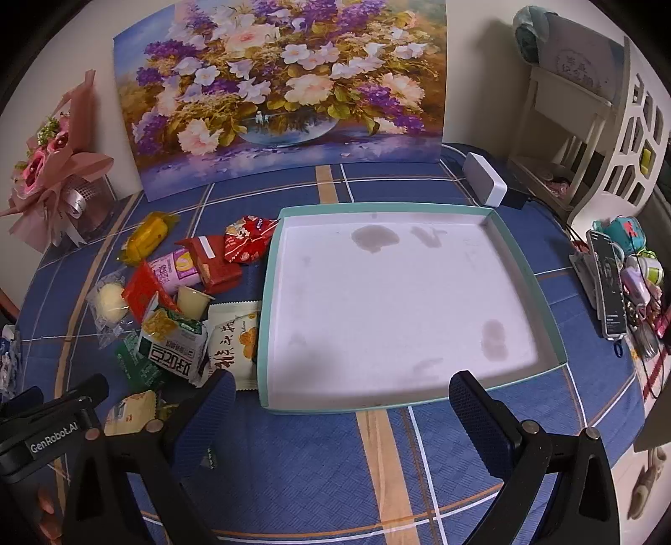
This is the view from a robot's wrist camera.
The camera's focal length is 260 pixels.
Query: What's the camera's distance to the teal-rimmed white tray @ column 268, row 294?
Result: 237 millimeters
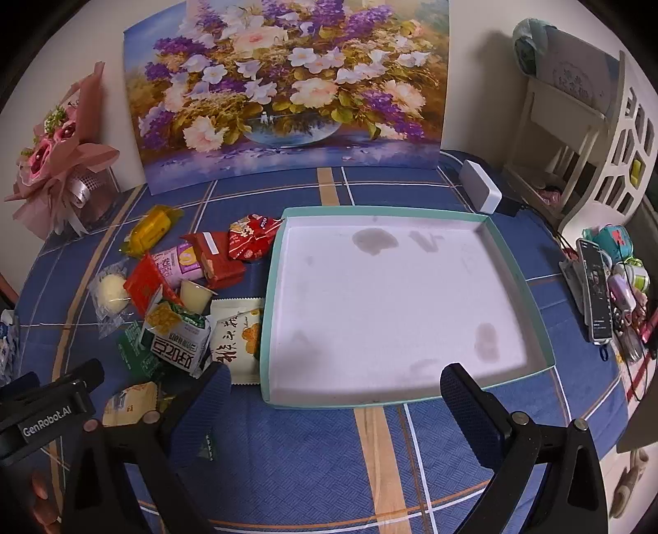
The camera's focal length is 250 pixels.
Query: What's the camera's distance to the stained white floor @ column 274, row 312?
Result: 245 millimeters
